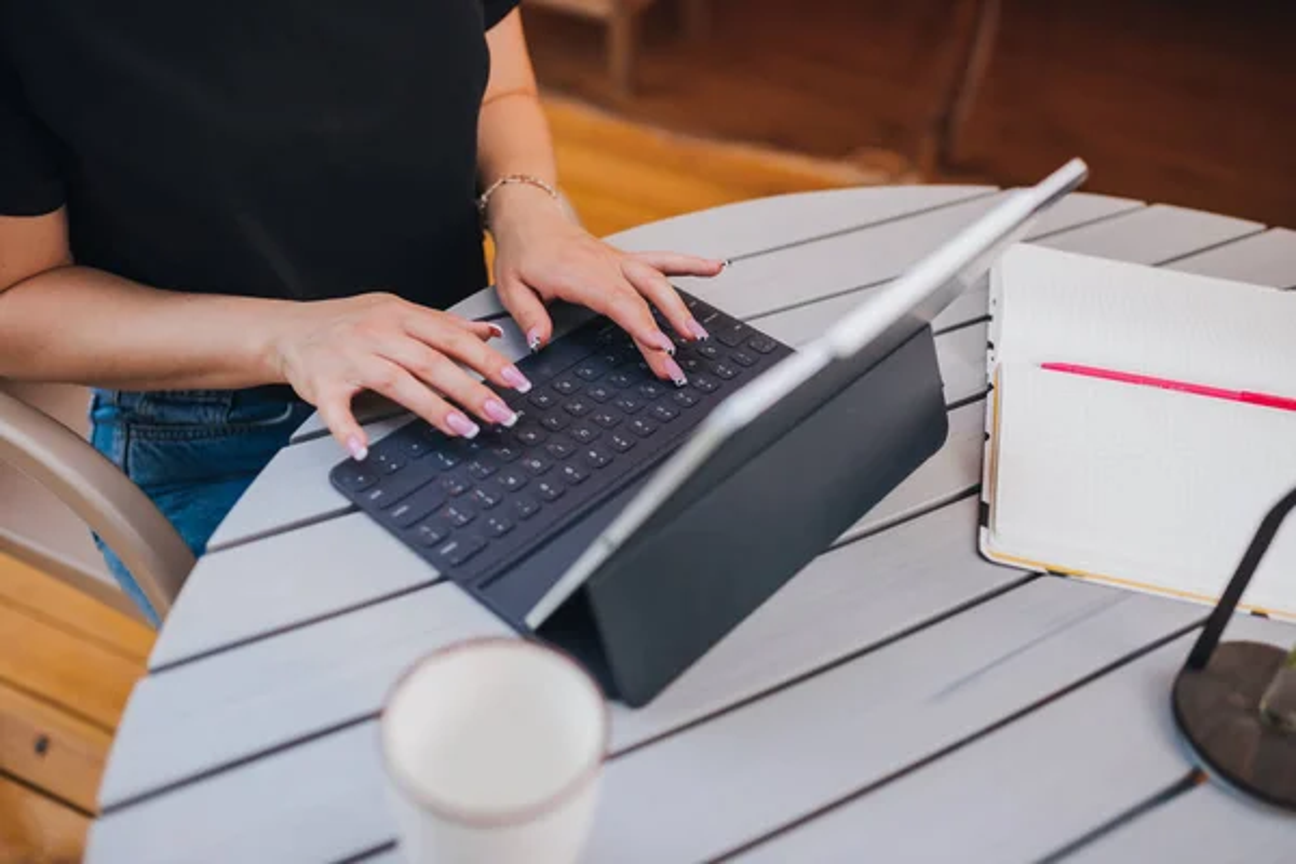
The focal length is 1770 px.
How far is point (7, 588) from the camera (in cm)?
157.0
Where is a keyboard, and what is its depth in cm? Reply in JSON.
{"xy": [551, 446], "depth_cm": 93.9}
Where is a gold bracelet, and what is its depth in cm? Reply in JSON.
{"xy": [508, 182], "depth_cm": 117.9}
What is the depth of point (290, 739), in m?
0.814
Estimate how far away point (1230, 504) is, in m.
0.933
